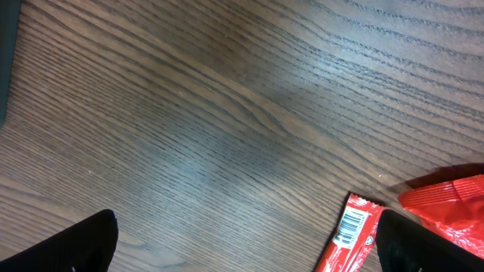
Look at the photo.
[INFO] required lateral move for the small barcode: right
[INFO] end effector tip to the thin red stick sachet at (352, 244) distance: 13.9 centimetres
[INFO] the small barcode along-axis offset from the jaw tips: 6.9 centimetres
